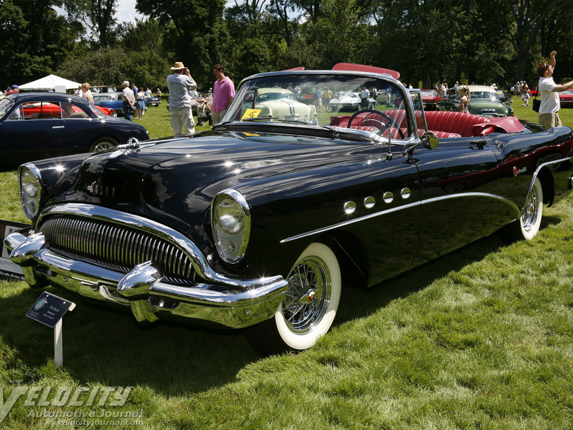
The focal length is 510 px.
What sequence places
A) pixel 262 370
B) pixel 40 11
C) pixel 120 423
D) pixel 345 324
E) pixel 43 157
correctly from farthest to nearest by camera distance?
pixel 40 11
pixel 43 157
pixel 345 324
pixel 262 370
pixel 120 423

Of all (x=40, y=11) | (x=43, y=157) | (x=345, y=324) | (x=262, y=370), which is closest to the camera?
(x=262, y=370)

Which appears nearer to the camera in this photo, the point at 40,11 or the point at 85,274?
the point at 85,274

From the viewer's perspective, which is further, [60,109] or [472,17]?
[472,17]

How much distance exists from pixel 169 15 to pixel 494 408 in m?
57.7

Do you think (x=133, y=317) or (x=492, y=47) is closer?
(x=133, y=317)

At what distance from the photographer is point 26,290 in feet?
13.5

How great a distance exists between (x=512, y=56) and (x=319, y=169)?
63.2 metres

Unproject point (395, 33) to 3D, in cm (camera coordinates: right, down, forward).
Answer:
(1012, -1688, 4710)

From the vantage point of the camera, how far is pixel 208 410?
8.39 ft

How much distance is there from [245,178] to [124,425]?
1.39 meters

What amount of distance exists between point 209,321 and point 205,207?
0.58m

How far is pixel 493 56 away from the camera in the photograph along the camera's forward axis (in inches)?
1889

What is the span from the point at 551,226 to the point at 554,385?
353 cm

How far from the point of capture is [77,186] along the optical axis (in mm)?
3259

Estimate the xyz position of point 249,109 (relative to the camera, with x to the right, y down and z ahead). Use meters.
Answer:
(-0.31, -0.89, 4.28)

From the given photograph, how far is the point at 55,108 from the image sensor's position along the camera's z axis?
9520 millimetres

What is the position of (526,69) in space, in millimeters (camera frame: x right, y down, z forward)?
(28805, -17431, 60626)

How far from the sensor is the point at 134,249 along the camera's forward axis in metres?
2.72

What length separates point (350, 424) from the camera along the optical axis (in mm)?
2447

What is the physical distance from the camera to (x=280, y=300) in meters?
2.65

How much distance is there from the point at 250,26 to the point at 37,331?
64.3 metres

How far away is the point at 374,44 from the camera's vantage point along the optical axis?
53364mm
